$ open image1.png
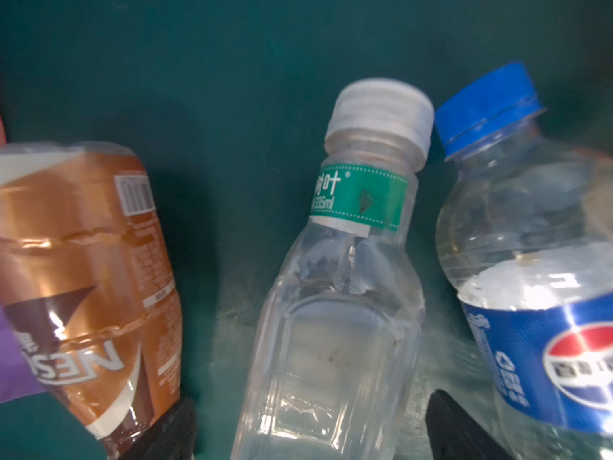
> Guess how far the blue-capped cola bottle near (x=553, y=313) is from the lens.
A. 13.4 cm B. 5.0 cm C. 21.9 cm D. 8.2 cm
D. 8.2 cm
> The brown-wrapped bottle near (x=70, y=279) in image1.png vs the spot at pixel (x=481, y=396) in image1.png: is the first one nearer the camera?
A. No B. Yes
B. Yes
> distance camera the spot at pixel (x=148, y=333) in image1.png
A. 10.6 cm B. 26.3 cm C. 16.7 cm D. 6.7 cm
A. 10.6 cm
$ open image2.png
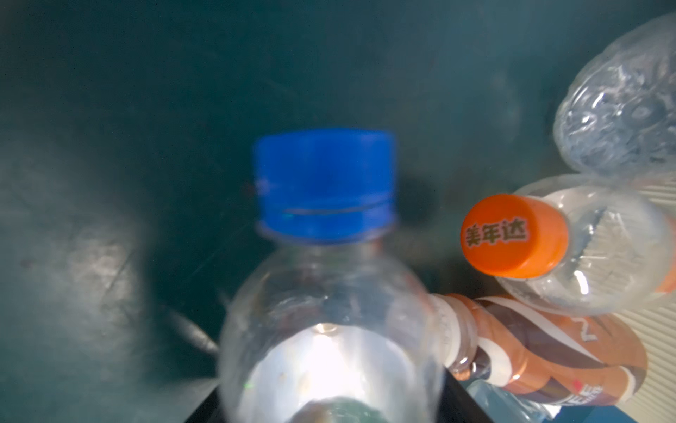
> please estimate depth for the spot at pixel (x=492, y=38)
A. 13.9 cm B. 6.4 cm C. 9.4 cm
C. 9.4 cm
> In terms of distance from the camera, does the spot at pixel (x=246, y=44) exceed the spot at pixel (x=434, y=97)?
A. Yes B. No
B. No
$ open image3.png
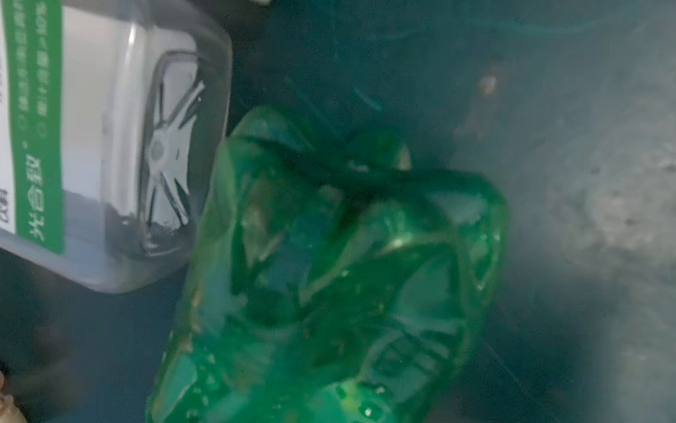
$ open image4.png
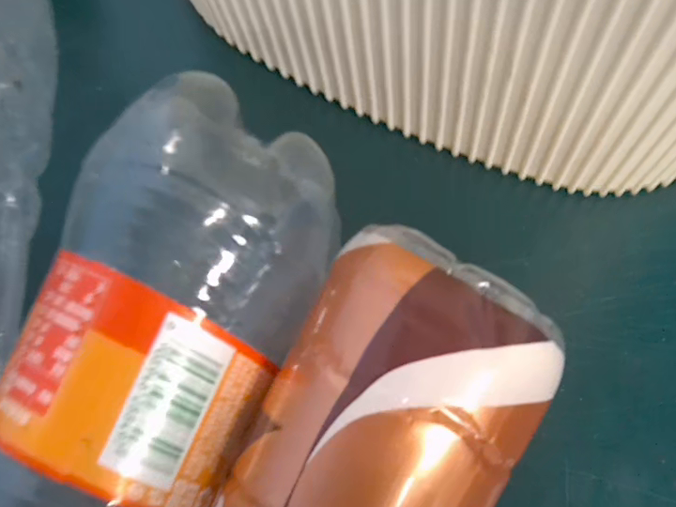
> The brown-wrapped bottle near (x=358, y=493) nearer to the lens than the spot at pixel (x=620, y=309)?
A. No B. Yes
B. Yes
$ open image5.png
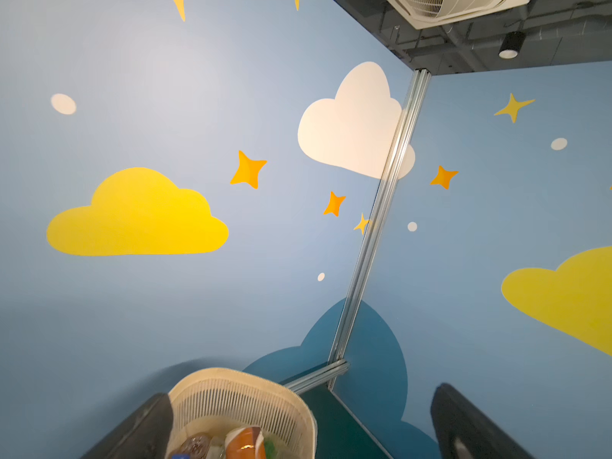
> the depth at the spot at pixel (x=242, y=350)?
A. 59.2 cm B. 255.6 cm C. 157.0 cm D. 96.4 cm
A. 59.2 cm
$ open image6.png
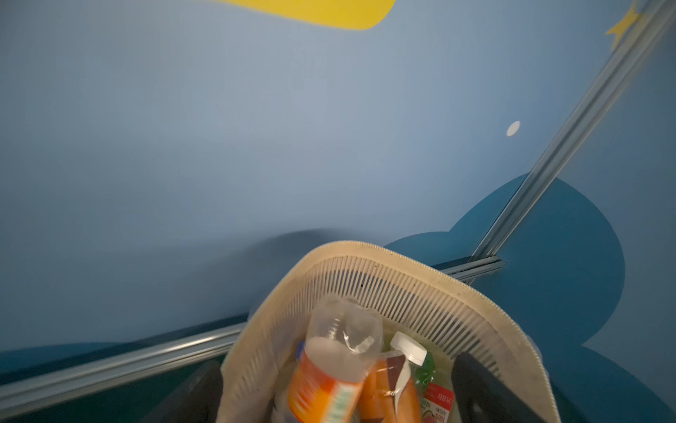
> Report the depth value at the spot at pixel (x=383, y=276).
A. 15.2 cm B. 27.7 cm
B. 27.7 cm
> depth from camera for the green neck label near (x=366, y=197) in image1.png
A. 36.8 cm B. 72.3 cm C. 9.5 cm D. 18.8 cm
C. 9.5 cm
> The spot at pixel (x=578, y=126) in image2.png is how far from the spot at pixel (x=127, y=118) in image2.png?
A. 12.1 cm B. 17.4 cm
B. 17.4 cm
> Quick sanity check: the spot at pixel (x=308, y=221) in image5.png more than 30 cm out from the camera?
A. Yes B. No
A. Yes
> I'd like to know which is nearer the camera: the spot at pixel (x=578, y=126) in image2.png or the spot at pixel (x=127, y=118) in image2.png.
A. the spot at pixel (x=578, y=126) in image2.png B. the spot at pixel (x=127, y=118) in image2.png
B. the spot at pixel (x=127, y=118) in image2.png
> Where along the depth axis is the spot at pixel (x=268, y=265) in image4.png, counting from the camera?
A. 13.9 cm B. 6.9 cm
A. 13.9 cm
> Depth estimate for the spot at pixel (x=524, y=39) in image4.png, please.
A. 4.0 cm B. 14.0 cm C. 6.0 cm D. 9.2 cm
B. 14.0 cm
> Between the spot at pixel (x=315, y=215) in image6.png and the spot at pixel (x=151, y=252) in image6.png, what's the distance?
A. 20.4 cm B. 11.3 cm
A. 20.4 cm
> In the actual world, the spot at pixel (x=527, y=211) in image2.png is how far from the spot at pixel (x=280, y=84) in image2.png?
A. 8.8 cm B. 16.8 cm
A. 8.8 cm
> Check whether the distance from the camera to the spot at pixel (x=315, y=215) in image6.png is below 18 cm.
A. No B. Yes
A. No
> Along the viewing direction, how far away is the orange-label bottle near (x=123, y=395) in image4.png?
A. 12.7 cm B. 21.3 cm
A. 12.7 cm
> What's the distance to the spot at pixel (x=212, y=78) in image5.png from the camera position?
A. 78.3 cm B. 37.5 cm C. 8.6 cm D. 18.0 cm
B. 37.5 cm
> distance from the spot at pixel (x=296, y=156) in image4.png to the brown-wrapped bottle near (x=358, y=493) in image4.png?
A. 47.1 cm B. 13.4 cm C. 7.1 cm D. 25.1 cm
C. 7.1 cm
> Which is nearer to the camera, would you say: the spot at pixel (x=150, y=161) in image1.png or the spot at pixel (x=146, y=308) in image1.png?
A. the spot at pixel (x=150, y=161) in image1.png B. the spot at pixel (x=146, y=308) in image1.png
B. the spot at pixel (x=146, y=308) in image1.png
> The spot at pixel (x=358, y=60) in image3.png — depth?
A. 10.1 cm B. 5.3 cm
A. 10.1 cm
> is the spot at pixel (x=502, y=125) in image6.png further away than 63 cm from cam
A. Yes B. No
B. No
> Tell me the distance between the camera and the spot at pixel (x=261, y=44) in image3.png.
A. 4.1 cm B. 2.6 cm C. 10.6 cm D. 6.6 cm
C. 10.6 cm
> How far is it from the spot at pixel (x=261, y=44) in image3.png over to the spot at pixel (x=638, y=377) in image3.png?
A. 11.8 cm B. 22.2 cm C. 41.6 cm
A. 11.8 cm
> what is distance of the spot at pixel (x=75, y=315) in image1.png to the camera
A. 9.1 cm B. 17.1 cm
A. 9.1 cm
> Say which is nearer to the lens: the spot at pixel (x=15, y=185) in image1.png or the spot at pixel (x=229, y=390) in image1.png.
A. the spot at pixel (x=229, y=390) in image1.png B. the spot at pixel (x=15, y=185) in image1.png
B. the spot at pixel (x=15, y=185) in image1.png
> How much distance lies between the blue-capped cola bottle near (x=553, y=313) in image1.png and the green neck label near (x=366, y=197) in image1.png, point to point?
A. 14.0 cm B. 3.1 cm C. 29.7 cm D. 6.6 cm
D. 6.6 cm
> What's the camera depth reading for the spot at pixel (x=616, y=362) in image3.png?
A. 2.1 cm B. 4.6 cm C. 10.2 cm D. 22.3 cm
C. 10.2 cm
